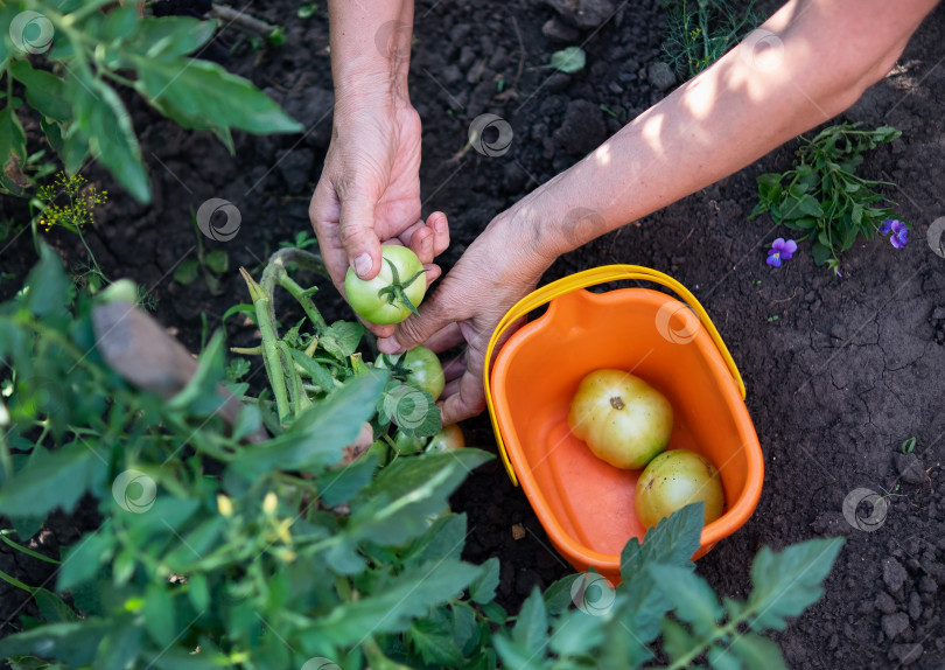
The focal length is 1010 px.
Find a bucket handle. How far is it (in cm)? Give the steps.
Location: (583, 284)
Opposite edges: (485, 361), (688, 291)
Size in pixels = sqrt((688 - 485)^2 + (361 - 291)^2) = 215 px
True size: about 15.4 cm
Distance from the camera = focal length * true size / size in pixels = 1010 * 15.4 / 215 = 72.3 cm
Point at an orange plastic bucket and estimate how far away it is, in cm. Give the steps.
Location: (641, 351)
Opposite edges: (575, 274), (694, 557)
Size in pixels = sqrt((694 - 575)^2 + (557 - 274)^2) = 307 px
True size: about 23.9 cm
Distance from the camera = focal length * true size / size in pixels = 1010 * 23.9 / 307 = 78.6 cm
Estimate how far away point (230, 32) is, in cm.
95.6
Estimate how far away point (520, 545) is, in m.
0.81
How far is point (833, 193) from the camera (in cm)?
82.3
